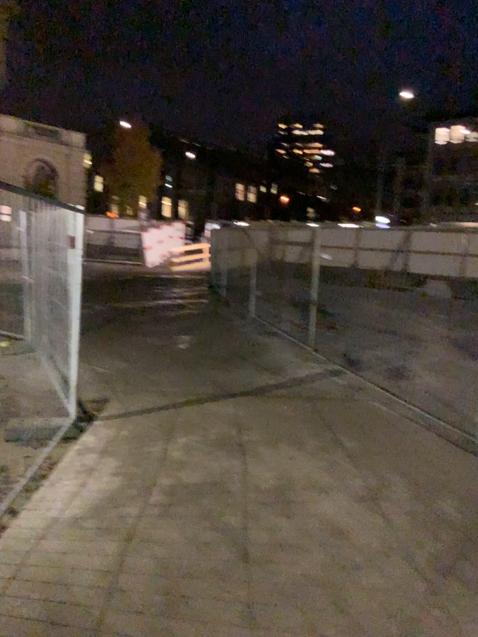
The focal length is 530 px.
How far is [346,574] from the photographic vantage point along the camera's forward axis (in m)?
2.48

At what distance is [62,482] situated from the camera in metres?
3.28

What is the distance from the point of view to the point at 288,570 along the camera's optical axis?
2.49 meters

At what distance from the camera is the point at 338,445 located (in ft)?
14.7

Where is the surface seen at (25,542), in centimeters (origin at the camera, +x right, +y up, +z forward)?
(-103, -111, 256)

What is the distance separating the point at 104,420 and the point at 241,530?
222 centimetres

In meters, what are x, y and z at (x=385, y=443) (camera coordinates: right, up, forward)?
(1.30, -1.15, 4.66)

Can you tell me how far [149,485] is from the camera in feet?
11.0

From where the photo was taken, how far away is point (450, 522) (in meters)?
3.05

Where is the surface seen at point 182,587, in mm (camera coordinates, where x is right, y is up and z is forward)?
(-243, -1189, 2289)

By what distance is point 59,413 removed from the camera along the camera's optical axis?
160 inches

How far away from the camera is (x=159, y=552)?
8.39 ft

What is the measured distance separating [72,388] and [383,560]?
8.42 ft

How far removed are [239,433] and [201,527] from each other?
1.85 meters

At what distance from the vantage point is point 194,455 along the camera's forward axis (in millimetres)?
3979
